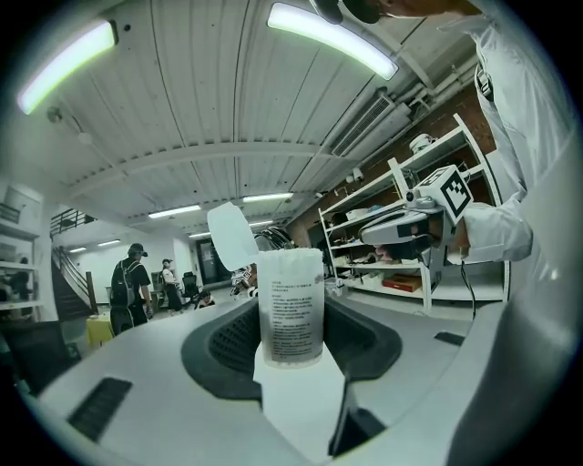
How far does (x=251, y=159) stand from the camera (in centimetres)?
250.5

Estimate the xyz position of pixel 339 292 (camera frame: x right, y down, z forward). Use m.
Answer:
(1.078, 1.387, 2.808)

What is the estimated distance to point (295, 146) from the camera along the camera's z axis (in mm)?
2306

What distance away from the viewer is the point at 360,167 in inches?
115.06

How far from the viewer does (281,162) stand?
9.328 feet

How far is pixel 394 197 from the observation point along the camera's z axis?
225.1cm

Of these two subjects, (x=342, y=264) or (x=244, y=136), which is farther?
(x=342, y=264)

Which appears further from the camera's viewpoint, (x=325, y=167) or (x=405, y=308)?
(x=325, y=167)

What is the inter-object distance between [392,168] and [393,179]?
0.278 metres

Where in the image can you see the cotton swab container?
(291, 308)

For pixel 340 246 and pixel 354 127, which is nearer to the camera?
pixel 354 127

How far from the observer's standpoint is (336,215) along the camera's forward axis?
3333mm

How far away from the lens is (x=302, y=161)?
117.27 inches

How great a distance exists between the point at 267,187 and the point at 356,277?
3312 millimetres

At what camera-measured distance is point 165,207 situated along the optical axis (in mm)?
3091

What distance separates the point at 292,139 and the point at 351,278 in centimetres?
315.5

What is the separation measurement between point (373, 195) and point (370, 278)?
173.8 centimetres

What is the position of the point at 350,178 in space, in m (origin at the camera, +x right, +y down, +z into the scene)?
(1.175, -1.006, 2.509)
